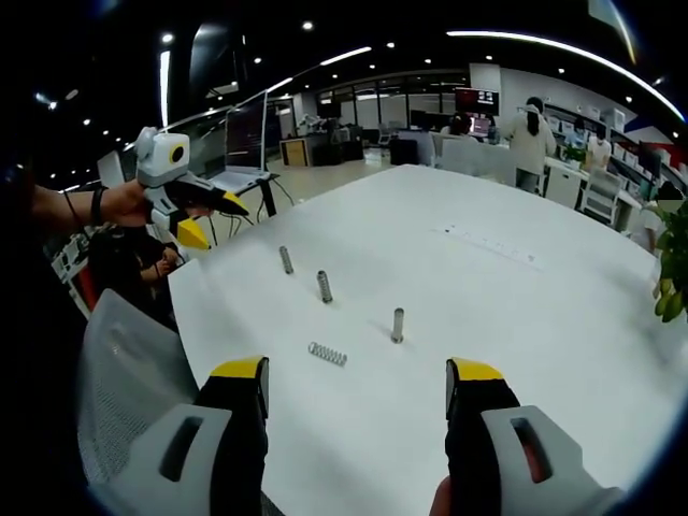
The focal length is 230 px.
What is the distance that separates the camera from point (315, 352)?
0.944 feet

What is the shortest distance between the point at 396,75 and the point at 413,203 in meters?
5.963

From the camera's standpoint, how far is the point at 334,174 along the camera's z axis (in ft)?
13.367

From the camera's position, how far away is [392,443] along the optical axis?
18.0 cm

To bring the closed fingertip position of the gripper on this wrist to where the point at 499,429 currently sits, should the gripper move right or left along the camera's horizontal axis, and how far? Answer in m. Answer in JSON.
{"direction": "right", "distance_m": 0.038}

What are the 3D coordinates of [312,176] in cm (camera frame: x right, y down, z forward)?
(-77.5, -165.9, 412.1)

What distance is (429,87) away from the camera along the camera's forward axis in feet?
13.842

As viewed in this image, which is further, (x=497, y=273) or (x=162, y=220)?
(x=497, y=273)

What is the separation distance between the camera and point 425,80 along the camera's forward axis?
413.9cm

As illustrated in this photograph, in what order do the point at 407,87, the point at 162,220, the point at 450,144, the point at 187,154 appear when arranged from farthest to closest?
the point at 407,87 > the point at 450,144 > the point at 187,154 > the point at 162,220

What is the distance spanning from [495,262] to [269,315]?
44.0cm

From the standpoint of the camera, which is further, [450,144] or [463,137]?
[463,137]

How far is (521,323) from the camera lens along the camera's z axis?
0.902 feet

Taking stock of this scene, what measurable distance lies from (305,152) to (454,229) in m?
4.943

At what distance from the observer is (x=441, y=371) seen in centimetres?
24.5

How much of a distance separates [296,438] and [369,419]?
0.085 m

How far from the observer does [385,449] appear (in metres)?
0.176

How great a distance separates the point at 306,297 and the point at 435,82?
246.58 inches

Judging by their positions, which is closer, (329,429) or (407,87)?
(329,429)

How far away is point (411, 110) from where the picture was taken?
15.094 ft

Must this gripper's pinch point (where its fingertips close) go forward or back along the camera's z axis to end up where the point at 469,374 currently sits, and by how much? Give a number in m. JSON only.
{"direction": "back", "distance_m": 0.047}

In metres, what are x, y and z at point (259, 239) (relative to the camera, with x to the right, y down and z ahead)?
(-0.251, -0.064, 0.577)

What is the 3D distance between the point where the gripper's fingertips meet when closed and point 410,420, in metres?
0.146

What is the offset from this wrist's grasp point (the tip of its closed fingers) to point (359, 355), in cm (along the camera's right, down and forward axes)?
(0.5, 5.9, 15.5)

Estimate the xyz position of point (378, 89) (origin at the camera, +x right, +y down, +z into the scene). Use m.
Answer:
(0.685, -4.508, 4.649)

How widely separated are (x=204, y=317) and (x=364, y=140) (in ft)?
18.445

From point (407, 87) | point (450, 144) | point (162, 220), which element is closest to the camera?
point (162, 220)
